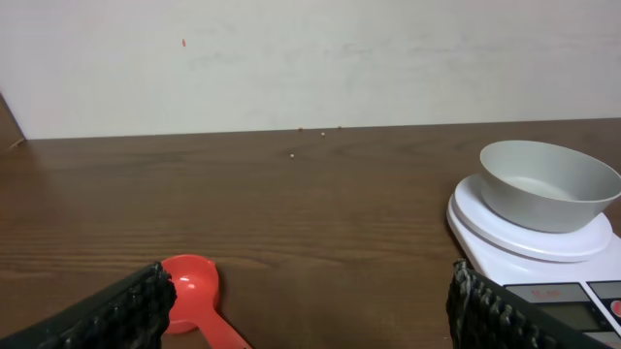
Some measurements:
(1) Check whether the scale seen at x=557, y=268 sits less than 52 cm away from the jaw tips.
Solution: Yes
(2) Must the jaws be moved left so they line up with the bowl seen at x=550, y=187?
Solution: No
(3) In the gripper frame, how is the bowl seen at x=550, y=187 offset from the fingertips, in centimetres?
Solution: right: 26.4, then down: 9.3, then forward: 23.5
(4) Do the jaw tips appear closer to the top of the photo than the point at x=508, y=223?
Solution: No
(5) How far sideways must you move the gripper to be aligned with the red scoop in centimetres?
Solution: left: 11.1
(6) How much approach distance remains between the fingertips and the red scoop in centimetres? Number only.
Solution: 14.8
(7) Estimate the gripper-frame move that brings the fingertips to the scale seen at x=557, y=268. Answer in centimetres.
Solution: right: 21.7, then down: 12.4, then forward: 14.2
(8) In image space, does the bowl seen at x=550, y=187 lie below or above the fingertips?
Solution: Above
